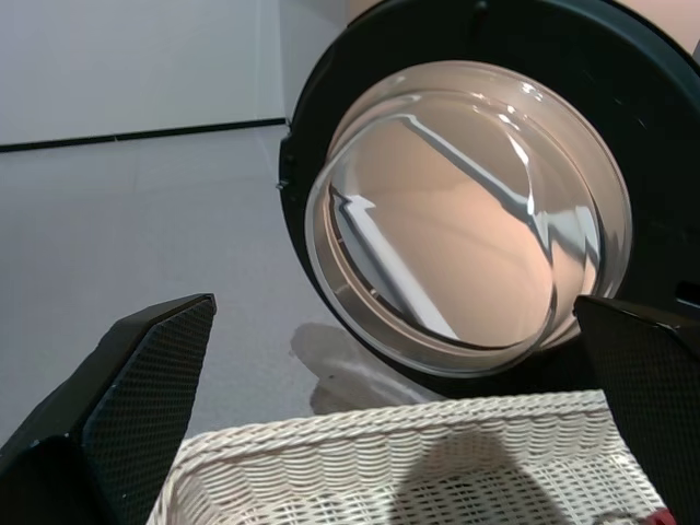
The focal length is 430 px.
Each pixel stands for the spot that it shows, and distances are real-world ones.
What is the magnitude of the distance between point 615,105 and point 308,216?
0.26 metres

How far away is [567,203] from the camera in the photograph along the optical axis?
0.31 meters

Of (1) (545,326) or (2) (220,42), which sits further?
(2) (220,42)

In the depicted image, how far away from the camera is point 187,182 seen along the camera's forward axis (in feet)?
4.16

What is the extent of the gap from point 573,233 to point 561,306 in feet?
0.19

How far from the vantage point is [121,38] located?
56.31 inches

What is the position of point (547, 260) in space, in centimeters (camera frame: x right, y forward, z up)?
(15.2, 32.6, 0.5)

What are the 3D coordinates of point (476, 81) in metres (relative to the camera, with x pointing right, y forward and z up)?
(0.094, 0.311, 0.135)

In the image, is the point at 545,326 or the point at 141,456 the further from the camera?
the point at 545,326

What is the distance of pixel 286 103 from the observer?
1.75m

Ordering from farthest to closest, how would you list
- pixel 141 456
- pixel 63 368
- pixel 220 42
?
pixel 220 42 > pixel 63 368 > pixel 141 456

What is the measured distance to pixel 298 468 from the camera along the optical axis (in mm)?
250

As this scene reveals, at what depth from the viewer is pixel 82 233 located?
1034 mm

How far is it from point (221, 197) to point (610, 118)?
107.0cm

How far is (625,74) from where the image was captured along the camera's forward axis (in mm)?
266

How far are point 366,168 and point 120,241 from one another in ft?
2.80

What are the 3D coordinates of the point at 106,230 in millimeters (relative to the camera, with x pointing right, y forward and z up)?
(-593, 1052, 91)

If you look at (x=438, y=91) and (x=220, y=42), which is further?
(x=220, y=42)

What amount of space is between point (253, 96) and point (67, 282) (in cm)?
110.0

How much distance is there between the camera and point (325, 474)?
0.26m

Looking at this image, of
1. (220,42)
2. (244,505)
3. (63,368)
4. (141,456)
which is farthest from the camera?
(220,42)

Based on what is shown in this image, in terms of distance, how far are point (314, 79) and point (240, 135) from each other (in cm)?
128.4

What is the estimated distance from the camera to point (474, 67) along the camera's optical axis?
30.9 cm
